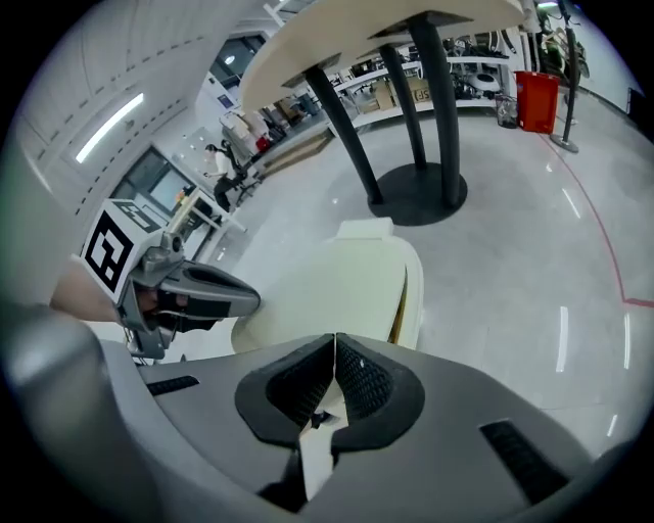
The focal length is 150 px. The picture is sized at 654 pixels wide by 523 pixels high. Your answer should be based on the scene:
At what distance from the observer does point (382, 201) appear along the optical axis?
84.8cm

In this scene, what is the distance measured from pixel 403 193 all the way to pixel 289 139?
3.190 meters

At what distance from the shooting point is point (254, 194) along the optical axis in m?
2.515

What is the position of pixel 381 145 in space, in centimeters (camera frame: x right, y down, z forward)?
(46.1, -110.5, 124.7)

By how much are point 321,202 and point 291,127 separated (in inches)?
204.14

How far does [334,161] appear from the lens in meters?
1.492

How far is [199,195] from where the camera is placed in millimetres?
1235

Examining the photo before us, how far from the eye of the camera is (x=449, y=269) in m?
0.521

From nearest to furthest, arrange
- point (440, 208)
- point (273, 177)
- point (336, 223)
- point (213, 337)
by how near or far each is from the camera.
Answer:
point (440, 208)
point (336, 223)
point (213, 337)
point (273, 177)

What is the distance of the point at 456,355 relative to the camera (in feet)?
1.240

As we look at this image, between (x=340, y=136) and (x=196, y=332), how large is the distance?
216.8 cm

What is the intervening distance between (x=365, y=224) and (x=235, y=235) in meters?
2.211

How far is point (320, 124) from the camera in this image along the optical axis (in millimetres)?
2033

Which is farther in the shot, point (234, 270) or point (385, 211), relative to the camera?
point (234, 270)

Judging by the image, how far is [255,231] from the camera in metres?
1.592

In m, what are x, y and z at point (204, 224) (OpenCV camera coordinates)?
(-3.054, -0.857, 2.984)

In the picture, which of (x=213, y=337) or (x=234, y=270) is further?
(x=234, y=270)

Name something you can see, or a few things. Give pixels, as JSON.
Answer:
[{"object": "bin", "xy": [347, 286]}]
